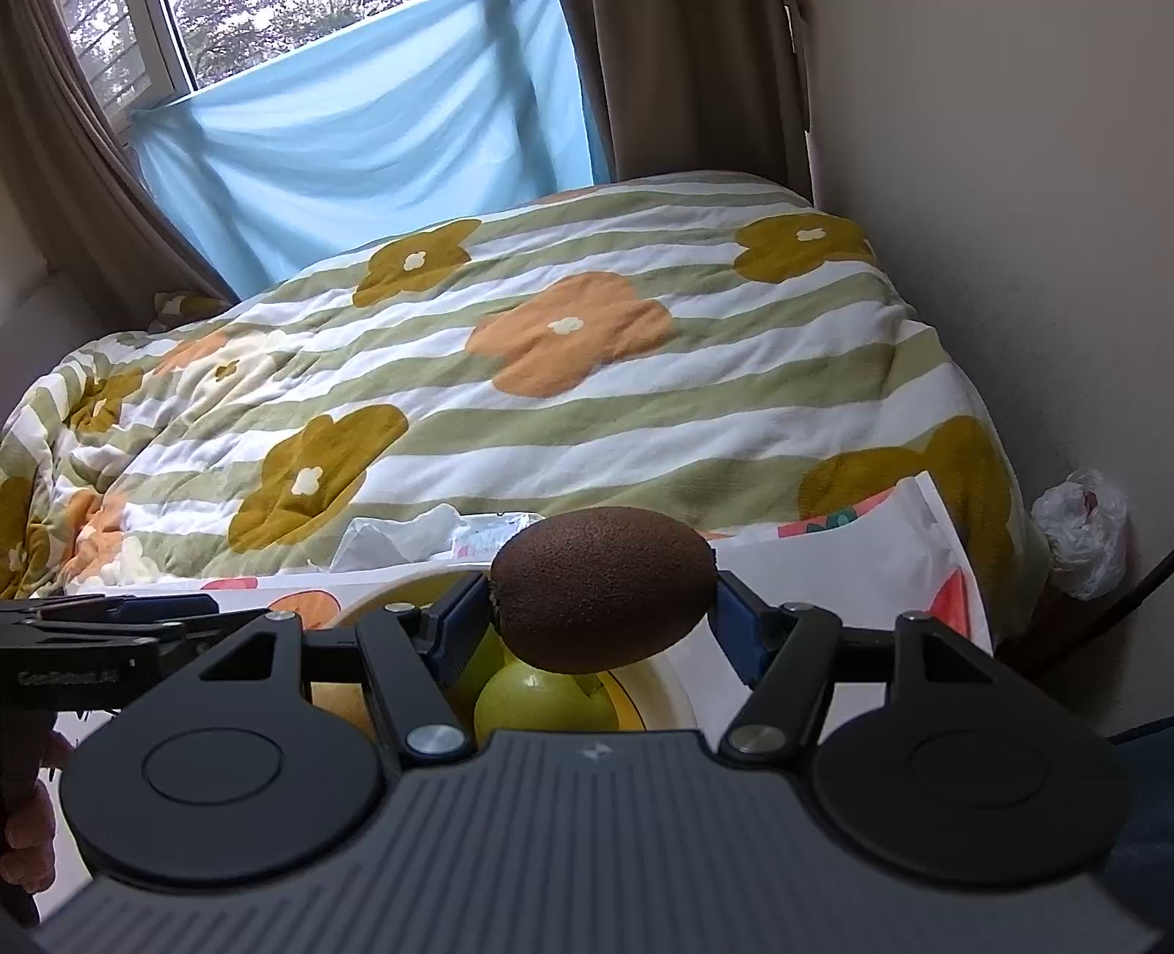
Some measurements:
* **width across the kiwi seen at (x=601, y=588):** 0.055m
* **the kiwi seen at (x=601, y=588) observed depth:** 0.122m
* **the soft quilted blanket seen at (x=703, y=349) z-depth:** 0.677m
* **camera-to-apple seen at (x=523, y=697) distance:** 0.182m
